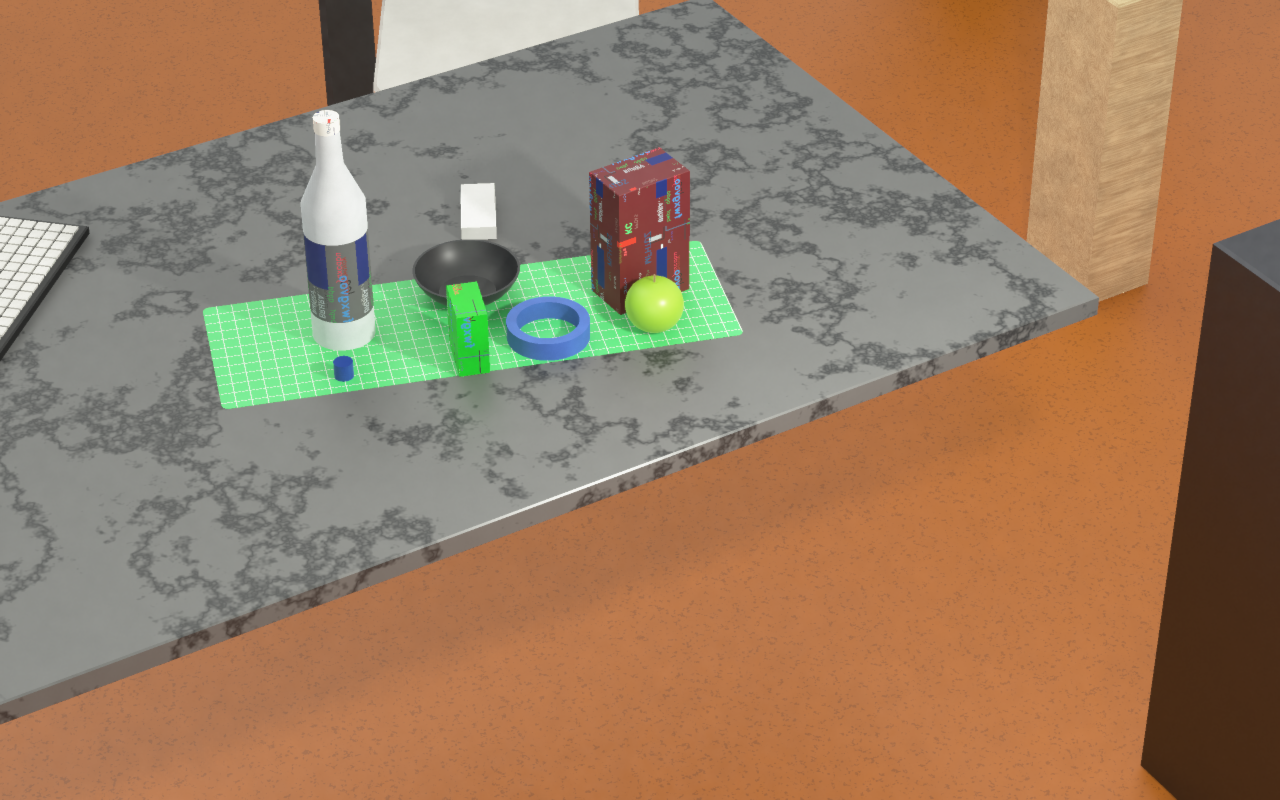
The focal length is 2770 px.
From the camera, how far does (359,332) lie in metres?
3.315

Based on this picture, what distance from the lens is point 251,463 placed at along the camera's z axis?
314.5cm

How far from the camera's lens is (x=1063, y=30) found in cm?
461.0

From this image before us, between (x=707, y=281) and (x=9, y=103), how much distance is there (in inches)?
94.38

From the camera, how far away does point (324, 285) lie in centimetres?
326.9

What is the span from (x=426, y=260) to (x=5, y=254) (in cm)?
53.0

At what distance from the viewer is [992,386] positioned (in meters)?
4.626

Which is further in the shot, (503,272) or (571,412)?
(503,272)

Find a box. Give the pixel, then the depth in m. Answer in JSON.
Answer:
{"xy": [468, 329], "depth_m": 3.239}

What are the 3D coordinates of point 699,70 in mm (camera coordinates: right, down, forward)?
(83, -458, 3857)

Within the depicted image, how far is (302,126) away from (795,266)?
0.736m

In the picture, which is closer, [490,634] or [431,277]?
[431,277]

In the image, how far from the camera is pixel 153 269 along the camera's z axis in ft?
11.369

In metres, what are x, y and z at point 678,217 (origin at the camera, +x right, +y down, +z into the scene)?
(0.046, -0.220, 3.348)

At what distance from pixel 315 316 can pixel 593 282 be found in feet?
1.140

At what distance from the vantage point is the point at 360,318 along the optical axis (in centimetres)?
330.5

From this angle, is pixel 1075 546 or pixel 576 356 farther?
pixel 1075 546

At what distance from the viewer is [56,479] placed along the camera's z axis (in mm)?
3124
